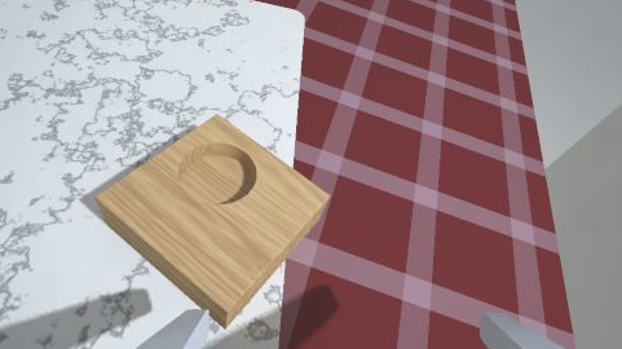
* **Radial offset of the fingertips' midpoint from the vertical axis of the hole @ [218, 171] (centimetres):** 7 cm
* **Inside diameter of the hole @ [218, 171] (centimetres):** 3 cm
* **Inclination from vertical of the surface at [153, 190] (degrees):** 90 deg
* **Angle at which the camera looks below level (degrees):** 51 deg
